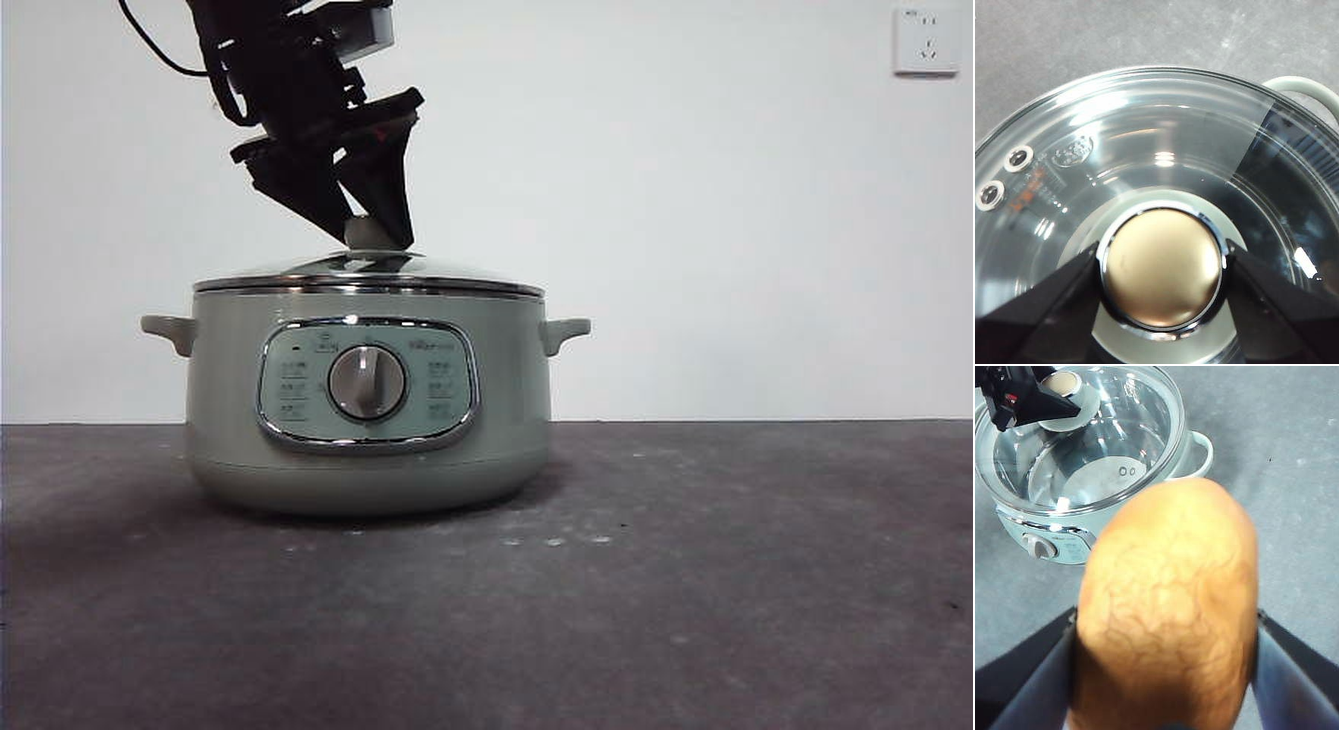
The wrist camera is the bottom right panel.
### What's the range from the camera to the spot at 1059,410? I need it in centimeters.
Somewhere near 41.2 cm.

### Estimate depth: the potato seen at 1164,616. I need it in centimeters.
Approximately 9.5 cm.

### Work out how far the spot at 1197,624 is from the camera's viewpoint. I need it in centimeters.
About 9.6 cm from the camera.

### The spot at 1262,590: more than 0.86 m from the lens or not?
No

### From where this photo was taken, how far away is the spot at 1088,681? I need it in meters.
About 0.104 m from the camera.

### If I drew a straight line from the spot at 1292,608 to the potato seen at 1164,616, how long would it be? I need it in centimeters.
Estimated: 40.1 cm.

